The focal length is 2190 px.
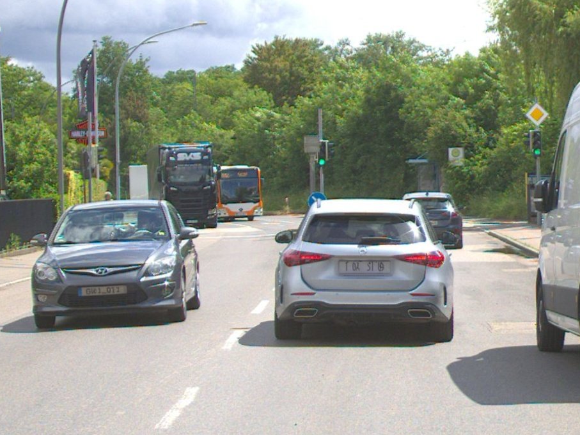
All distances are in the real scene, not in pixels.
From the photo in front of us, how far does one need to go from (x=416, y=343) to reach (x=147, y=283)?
15.2 ft

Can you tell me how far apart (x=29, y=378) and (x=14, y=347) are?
13.2 feet

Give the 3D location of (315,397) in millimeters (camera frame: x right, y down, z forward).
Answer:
(187, 1302, 15967)

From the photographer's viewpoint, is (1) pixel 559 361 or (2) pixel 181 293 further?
(2) pixel 181 293

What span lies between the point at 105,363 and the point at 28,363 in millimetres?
748

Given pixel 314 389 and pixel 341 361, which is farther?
pixel 341 361

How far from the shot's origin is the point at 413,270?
20.9 metres

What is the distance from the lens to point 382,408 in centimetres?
1517

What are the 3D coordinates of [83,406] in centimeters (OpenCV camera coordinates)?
(-144, 131, 1534)

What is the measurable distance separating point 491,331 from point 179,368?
6172mm

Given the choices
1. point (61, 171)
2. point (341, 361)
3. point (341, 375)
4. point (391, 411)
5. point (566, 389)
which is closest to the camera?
point (391, 411)

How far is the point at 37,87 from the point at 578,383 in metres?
57.4

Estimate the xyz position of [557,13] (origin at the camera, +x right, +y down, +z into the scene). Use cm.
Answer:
(926, -704, 7559)

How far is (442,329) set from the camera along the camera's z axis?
20936 millimetres

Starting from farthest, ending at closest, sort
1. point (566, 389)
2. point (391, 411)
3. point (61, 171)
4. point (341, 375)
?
1. point (61, 171)
2. point (341, 375)
3. point (566, 389)
4. point (391, 411)

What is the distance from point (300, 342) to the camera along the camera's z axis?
71.1ft

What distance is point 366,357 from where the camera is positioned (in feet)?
65.2

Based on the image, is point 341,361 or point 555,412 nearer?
point 555,412

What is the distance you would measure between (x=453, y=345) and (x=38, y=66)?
53.6 meters

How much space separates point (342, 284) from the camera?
68.5 ft

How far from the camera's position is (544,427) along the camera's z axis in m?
14.1

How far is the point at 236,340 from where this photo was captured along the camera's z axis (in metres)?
21.9

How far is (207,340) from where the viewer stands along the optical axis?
21878mm
